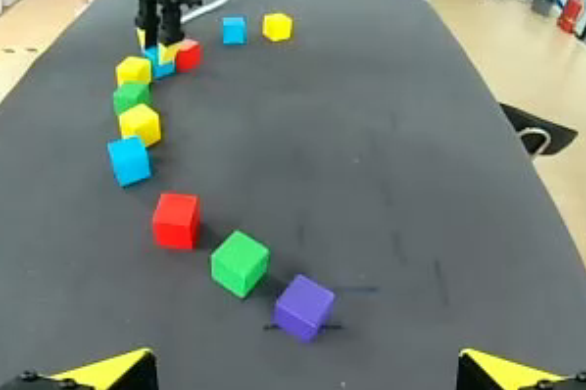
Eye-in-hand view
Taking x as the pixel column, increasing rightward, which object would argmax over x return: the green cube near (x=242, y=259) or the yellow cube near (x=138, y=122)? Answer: the green cube
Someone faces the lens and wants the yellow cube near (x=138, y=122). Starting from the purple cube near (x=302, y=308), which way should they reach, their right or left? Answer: right
